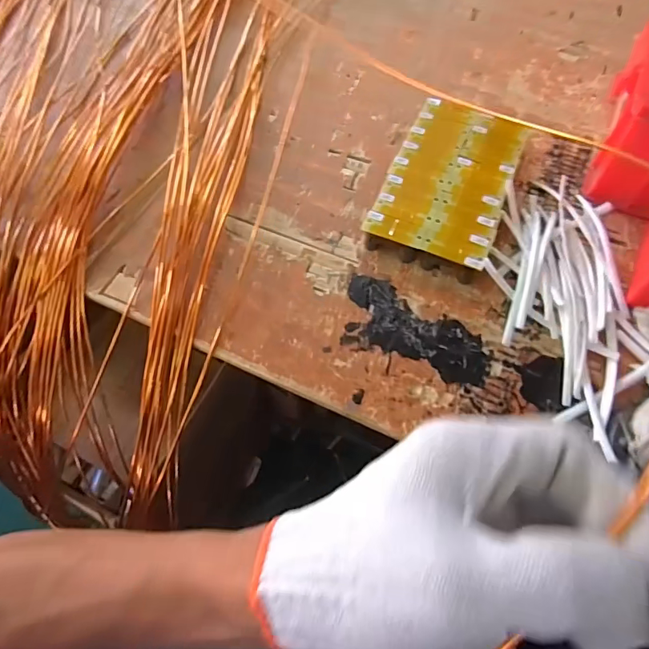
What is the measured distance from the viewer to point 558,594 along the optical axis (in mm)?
143

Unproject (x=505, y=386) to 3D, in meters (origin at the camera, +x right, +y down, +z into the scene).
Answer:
(0.186, 0.064, 0.494)

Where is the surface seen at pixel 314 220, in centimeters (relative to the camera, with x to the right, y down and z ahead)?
(-1.2, -12.9, 60.0)

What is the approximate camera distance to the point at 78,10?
2.754 ft

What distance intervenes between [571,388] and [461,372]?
111mm

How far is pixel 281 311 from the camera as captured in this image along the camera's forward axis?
537 millimetres

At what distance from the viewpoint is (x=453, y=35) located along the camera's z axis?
2.691ft

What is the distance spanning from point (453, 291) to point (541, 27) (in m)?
0.606

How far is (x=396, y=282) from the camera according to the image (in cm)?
55.7

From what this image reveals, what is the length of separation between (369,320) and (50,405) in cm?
39.0

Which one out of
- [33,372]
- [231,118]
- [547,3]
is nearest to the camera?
[33,372]

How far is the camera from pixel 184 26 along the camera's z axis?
792 mm

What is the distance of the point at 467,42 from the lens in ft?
2.655

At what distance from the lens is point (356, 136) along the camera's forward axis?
684 millimetres

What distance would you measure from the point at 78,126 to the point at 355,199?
15.38 inches

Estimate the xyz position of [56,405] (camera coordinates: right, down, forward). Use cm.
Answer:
(-31.7, 9.5, 57.0)

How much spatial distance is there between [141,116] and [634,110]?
62.1 centimetres

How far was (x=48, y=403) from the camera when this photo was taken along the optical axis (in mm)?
572

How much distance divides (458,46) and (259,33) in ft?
1.089

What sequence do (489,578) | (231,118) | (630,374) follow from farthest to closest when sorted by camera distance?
(231,118), (630,374), (489,578)

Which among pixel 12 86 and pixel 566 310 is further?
pixel 12 86

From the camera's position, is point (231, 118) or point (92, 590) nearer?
point (92, 590)

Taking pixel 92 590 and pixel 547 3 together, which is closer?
pixel 92 590
